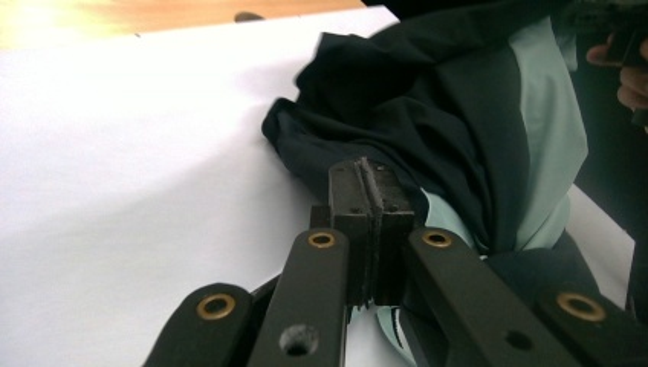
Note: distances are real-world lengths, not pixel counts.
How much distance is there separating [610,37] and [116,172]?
39.2 cm

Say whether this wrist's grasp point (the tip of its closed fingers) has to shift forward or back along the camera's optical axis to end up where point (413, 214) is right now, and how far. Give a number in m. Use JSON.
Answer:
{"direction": "back", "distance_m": 0.028}

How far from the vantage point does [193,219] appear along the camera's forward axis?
219 millimetres

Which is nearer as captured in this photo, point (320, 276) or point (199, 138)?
point (320, 276)

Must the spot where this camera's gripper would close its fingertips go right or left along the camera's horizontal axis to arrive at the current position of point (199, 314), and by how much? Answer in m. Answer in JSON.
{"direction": "left", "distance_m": 0.031}

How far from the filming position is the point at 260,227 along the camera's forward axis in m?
0.235

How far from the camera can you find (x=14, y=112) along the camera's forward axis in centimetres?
20.9

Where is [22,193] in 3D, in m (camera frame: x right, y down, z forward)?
(-0.171, 0.005, 0.187)

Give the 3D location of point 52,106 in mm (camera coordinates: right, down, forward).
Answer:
(-183, -52, 222)

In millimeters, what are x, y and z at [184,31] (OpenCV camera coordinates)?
(-133, -145, 313)

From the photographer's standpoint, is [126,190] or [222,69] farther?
[222,69]

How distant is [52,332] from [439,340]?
0.185 metres

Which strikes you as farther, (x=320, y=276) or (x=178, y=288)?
(x=178, y=288)

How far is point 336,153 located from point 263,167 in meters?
0.069

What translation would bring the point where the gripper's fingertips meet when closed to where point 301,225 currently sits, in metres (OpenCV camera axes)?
(-0.027, 0.029, 0.137)

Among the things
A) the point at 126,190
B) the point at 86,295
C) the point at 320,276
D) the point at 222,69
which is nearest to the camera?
the point at 320,276

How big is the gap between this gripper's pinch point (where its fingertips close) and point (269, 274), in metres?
0.131

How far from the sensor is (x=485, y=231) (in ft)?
0.764

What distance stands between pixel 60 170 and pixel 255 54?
206 mm

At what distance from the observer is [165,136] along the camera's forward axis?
0.244m

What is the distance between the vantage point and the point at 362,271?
87 millimetres

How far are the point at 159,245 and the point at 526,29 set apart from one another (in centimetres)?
28.6

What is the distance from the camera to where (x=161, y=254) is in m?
0.199

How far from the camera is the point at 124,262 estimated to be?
0.620 ft

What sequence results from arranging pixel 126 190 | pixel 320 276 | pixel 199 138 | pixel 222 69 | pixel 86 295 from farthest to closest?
pixel 222 69, pixel 199 138, pixel 126 190, pixel 86 295, pixel 320 276

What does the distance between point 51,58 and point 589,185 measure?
61.8cm

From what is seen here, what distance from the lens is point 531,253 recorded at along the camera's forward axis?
0.232 meters
